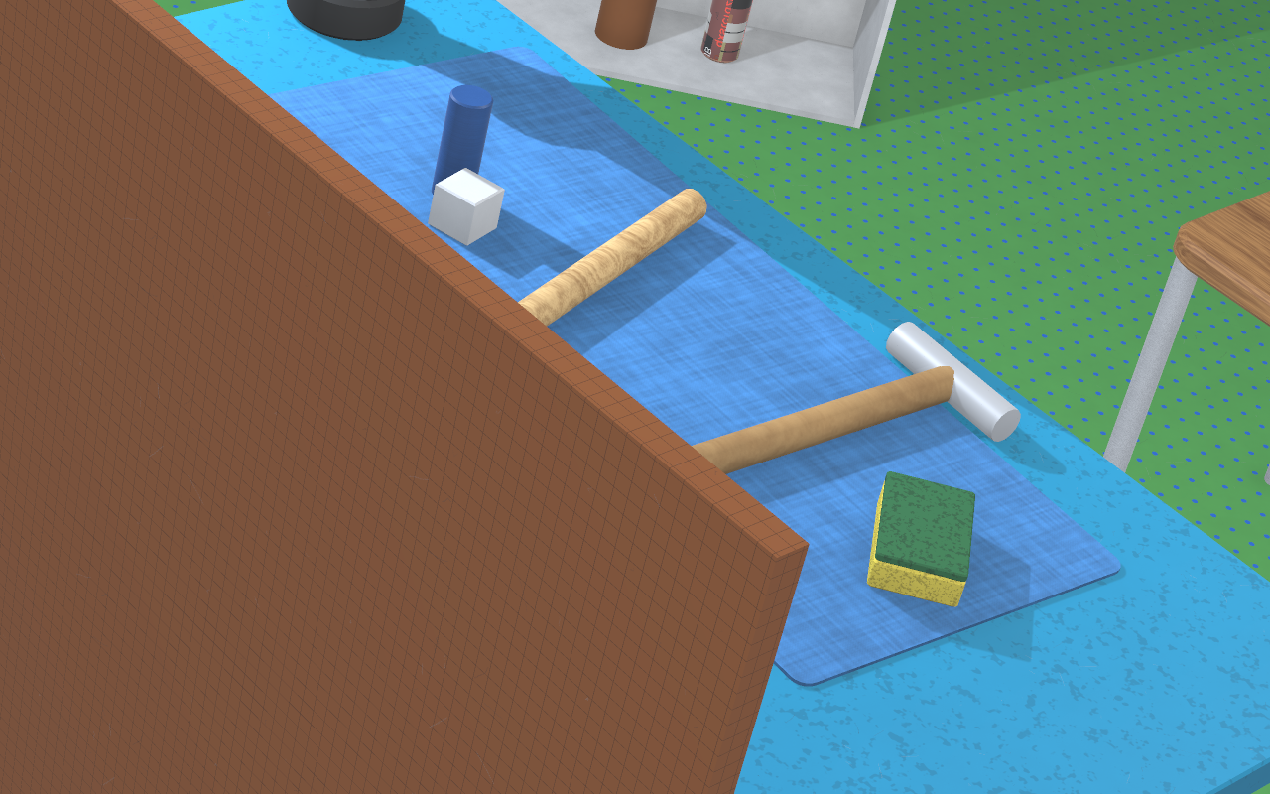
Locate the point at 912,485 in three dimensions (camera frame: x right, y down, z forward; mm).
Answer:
(180, 58, 2027)

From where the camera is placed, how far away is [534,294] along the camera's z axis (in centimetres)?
212.4

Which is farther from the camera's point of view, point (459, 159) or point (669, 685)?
point (459, 159)

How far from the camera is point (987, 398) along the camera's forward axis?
2137mm

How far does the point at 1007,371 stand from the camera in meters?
3.785

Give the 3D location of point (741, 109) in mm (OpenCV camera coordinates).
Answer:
(142, -383, 4169)

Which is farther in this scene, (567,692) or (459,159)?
(459,159)

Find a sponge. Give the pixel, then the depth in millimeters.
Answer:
(922, 539), 1982 millimeters

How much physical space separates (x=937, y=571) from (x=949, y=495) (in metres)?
0.080

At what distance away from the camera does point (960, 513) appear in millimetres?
2013

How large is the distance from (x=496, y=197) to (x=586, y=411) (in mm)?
814

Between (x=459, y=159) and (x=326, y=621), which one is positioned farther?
(x=459, y=159)

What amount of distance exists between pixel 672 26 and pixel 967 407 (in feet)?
7.296

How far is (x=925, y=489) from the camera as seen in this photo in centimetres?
202.7

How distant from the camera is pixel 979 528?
205.2cm

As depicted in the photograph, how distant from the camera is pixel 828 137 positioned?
4.157m

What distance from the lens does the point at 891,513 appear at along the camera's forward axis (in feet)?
6.555

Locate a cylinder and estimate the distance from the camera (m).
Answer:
[463, 132], 2.202 m

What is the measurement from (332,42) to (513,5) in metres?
1.877
